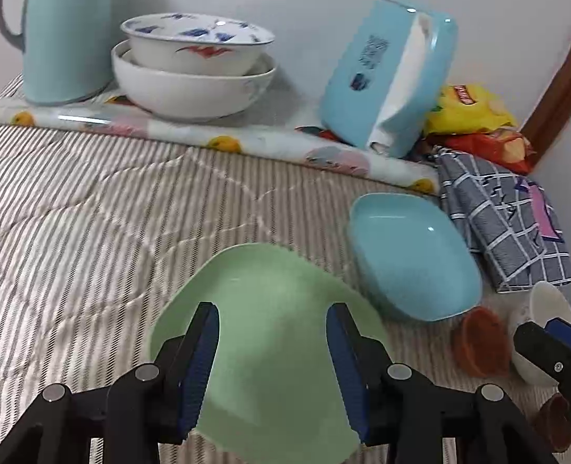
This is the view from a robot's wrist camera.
The surface at (365, 448) — depth? Use mm.
Answer: 188
For this image, determine the depth of the surface at (277, 349). Use mm.
Answer: 211
Find out if the surface at (386, 179) is farther than 900 millimeters from the camera
Answer: no
how far away is the surface at (429, 92) from the camera in this shot
Use mm.
Answer: 279
